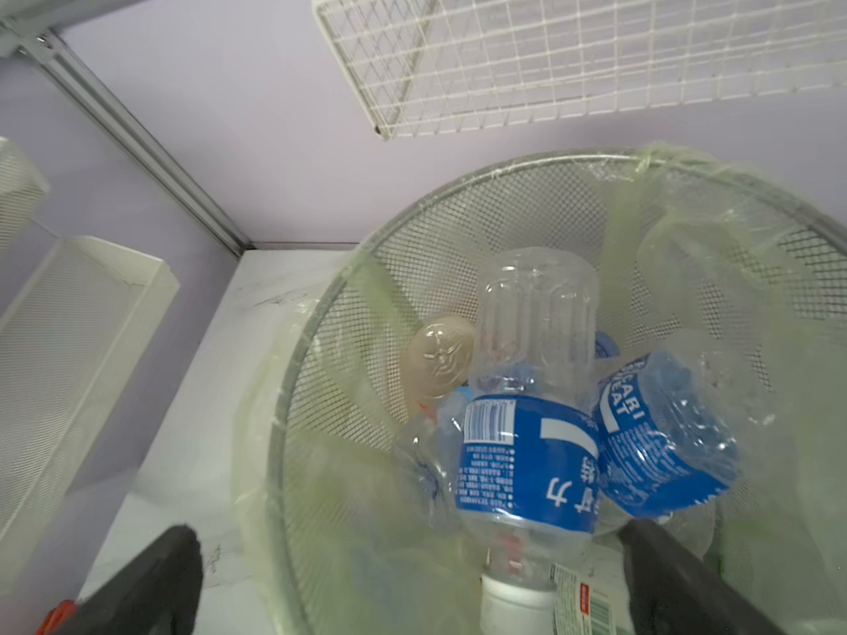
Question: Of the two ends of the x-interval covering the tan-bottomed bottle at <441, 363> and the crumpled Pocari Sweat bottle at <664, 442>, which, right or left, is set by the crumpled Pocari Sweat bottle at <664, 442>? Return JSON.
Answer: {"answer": "right"}

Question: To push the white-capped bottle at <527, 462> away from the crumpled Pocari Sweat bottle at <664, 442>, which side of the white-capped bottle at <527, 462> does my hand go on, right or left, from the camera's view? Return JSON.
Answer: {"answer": "right"}

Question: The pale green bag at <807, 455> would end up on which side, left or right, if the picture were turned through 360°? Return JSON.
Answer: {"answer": "right"}

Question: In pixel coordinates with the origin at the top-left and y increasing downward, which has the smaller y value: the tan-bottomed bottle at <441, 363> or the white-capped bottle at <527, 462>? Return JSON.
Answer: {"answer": "the tan-bottomed bottle"}

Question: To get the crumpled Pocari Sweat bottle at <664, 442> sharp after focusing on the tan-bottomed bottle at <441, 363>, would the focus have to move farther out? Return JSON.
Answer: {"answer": "no"}

